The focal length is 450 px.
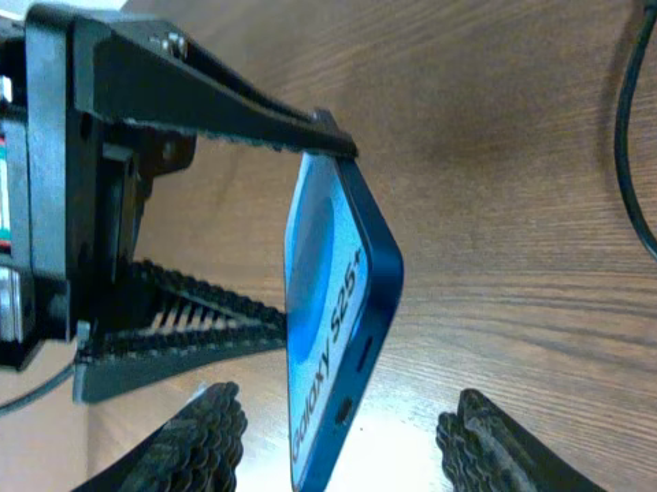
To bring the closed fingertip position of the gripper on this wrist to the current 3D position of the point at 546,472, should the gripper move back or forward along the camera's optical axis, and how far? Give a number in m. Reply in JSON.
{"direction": "back", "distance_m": 0.037}

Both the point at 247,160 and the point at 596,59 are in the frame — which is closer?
the point at 596,59

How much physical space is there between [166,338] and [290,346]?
45mm

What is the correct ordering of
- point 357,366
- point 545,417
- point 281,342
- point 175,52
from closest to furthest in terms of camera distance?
1. point 357,366
2. point 175,52
3. point 281,342
4. point 545,417

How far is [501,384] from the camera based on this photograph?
0.710ft

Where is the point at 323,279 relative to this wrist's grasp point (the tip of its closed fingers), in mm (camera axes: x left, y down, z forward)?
(5, -25, 33)

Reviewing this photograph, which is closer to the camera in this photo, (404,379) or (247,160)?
(404,379)

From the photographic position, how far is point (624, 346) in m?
0.177

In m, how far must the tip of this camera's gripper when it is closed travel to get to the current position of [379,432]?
0.200

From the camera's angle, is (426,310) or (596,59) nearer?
(596,59)

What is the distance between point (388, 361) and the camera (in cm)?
27.2

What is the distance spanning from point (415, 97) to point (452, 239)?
9.0 centimetres

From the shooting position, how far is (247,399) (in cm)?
39.2

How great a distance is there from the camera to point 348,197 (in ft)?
0.382

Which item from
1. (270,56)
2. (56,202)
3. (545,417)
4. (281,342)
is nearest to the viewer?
(56,202)

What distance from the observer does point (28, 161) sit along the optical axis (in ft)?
0.373

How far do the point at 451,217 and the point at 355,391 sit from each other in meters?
0.163

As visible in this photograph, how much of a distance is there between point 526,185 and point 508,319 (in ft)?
0.217

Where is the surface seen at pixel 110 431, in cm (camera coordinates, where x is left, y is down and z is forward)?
(32.5, 27.7, 67.4)

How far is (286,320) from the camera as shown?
182 millimetres

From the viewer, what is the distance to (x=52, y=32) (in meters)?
0.100

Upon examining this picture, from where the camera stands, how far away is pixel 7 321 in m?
0.138

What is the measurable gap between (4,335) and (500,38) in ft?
0.802

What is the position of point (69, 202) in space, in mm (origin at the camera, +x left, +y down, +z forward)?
(69, -11, 121)

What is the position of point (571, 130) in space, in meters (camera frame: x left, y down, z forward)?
(-0.110, -0.052, 0.195)

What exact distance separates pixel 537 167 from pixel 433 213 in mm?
62

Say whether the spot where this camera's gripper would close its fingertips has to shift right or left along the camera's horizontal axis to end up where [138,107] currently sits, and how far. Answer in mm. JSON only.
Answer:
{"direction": "left", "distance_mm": 51}
